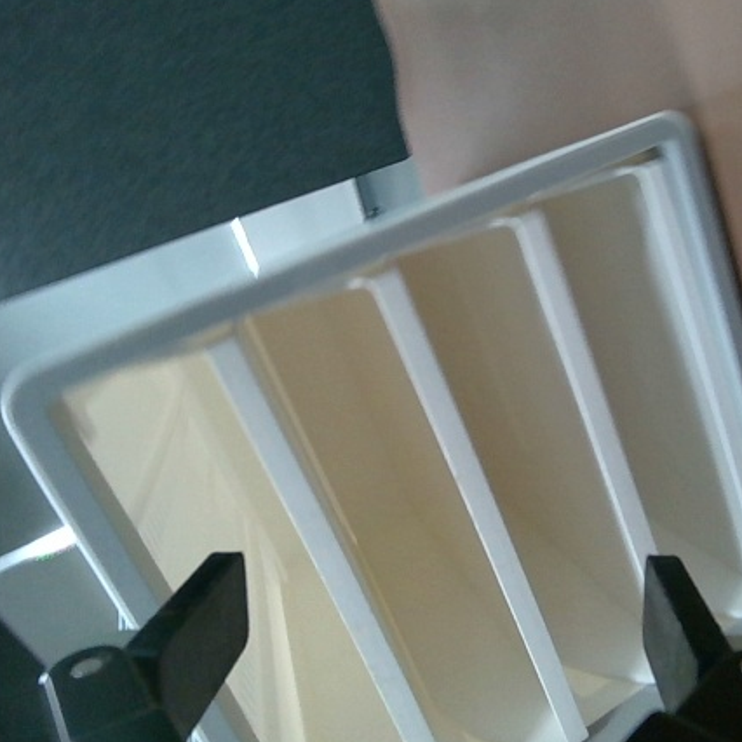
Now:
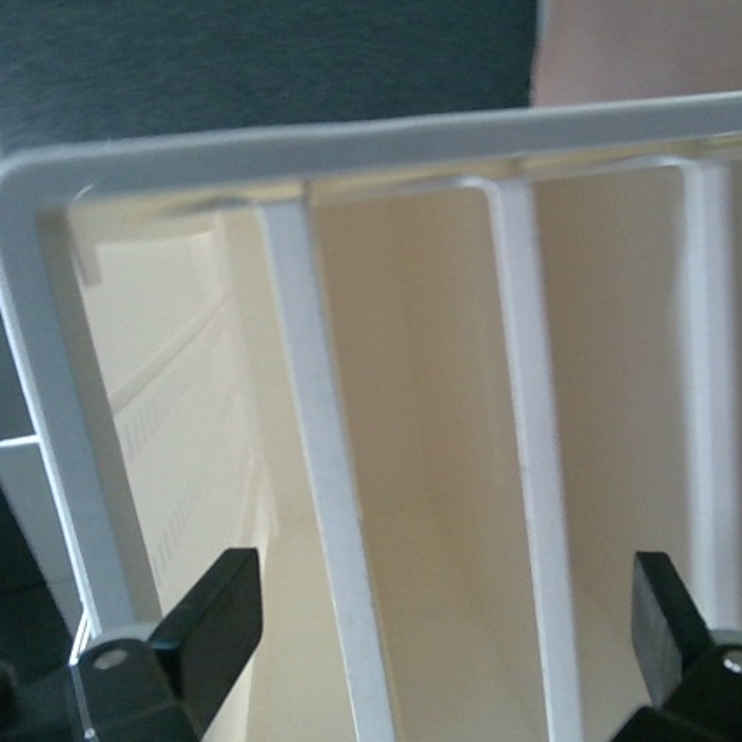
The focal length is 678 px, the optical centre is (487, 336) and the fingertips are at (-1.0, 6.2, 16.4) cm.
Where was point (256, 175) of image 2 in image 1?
[196, 329]
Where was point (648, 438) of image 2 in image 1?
[553, 421]
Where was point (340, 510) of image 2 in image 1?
[328, 549]
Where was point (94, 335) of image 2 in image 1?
[105, 474]
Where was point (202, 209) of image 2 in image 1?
[161, 360]
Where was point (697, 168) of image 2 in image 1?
[521, 223]
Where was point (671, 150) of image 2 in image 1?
[498, 214]
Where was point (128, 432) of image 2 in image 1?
[149, 535]
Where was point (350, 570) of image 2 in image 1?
[348, 590]
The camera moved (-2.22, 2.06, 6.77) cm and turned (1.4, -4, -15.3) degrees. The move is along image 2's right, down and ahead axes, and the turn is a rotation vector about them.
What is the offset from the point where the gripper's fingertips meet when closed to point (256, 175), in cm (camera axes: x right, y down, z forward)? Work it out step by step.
In image 1: (196, 329)
Lens distortion: small
With the camera's turn undone = (196, 329) rotated by (-1.4, 4, 15.3) degrees = (260, 277)
Shift in y = 277 − 175 = 102 px
Pixels from centre = 277 − 336 = -59 px
Depth = (focal length × move down − pixels from centre × move ahead) / shift = (678 × 2.06 − (-59) × 6.77) / 102 = (1396.68 − (-399.43)) / 102 = 1796.11 / 102 = 17.6 cm
Right of the camera = (x − centre x) × depth / focal length = (256 − 487) × 17.6 / 678 = -6.0 cm
Down from the camera = (y − centre y) × depth / focal length = (175 − 336) × 17.6 / 678 = -4.2 cm
Offset = (right, down, depth) − fingertips = (-6.0, -4.2, 17.6) − (-1.0, 6.2, 16.4) = (-5.0, -10.4, 1.2) cm
Between the fingers? no
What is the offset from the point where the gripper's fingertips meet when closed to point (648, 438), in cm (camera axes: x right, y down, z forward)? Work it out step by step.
In image 1: (553, 421)
Lens distortion: small
With the camera's turn undone = (553, 421) rotated by (-1.4, 4, 15.3) degrees = (574, 459)
Shift in x = 574 − 648 = -74 px
Pixels from centre = 574 − 487 = 87 px
Depth = (focal length × move right − pixels from centre × move ahead) / shift = (678 × (-2.22) − 87 × 6.77) / (-74) = (-1505.16 − 588.99) / (-74) = -2094.15 / (-74) = 28.3 cm
Right of the camera = (x − centre x) × depth / focal length = (648 − 487) × 28.3 / 678 = 6.7 cm
Down from the camera = (y − centre y) × depth / focal length = (438 − 336) × 28.3 / 678 = 4.3 cm
Offset = (right, down, depth) − fingertips = (6.7, 4.3, 28.3) − (-1.0, 6.2, 16.4) = (7.7, -1.9, 11.9) cm
Between the fingers? no
